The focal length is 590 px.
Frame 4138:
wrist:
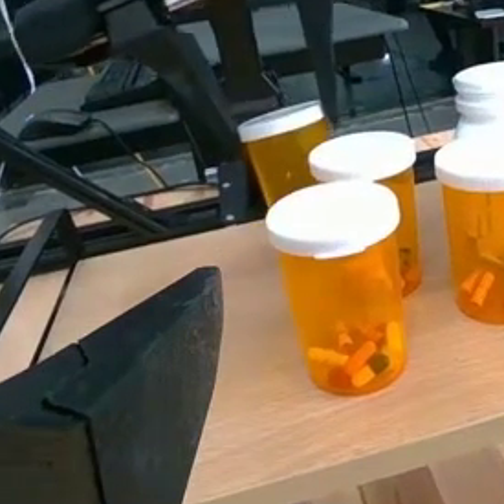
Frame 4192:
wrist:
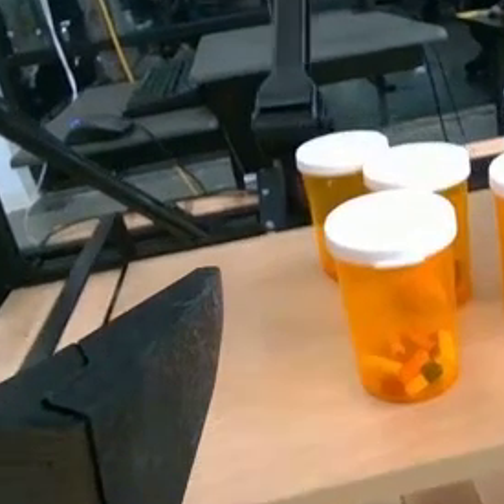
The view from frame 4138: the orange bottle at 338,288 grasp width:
3.8 centimeters.
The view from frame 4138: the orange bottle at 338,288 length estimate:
7.5 centimeters.
